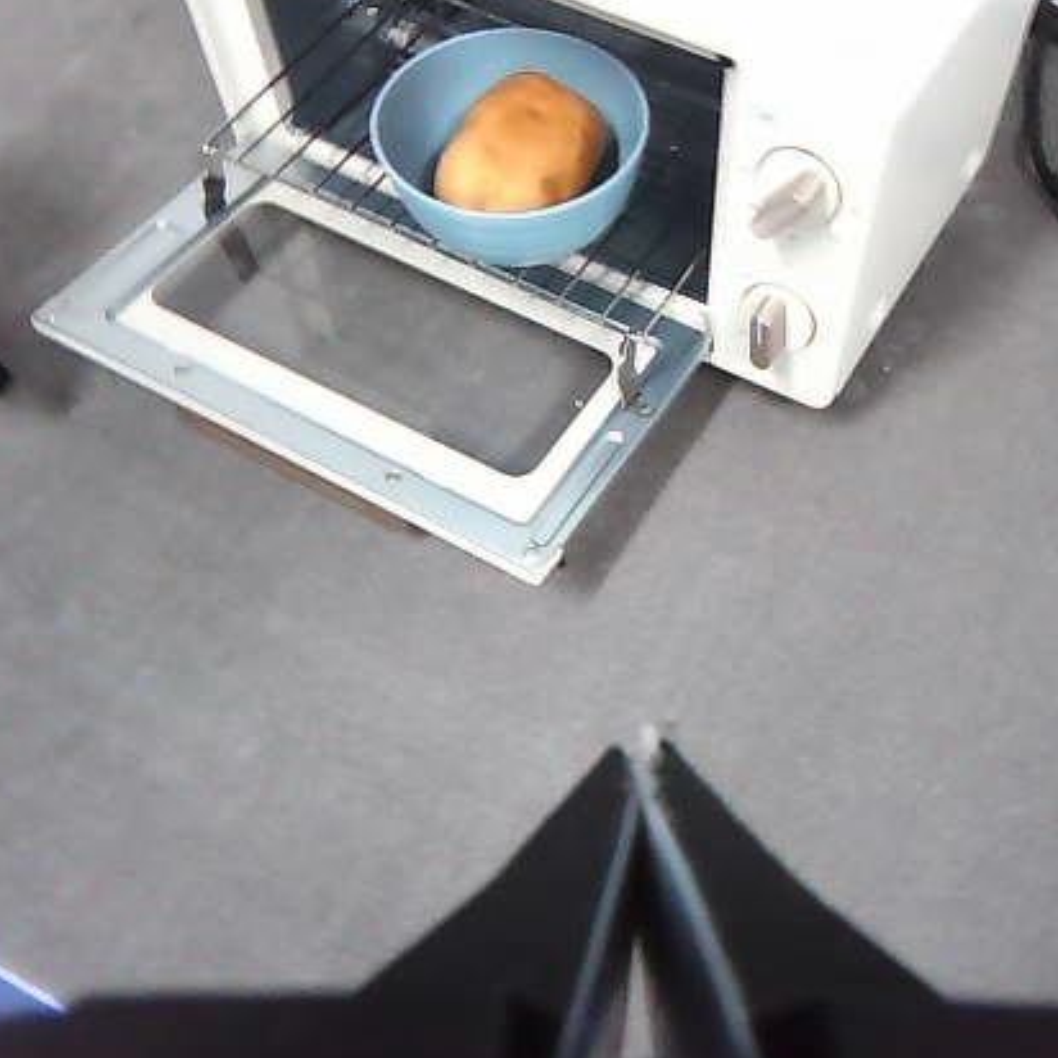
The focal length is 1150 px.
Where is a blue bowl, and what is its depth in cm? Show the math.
Location: (419, 109)
Endpoints: (376, 147), (643, 147)
Apparent size = 643 - 376 = 267 px
True size ~ 11.7 cm
Depth = focal length * true size / apparent size = 1150 * 11.7 / 267 = 50.4 cm
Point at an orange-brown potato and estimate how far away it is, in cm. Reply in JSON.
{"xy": [530, 142], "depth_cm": 49.4}
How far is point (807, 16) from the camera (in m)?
0.435
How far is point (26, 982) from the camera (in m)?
0.446
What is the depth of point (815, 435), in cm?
58.8
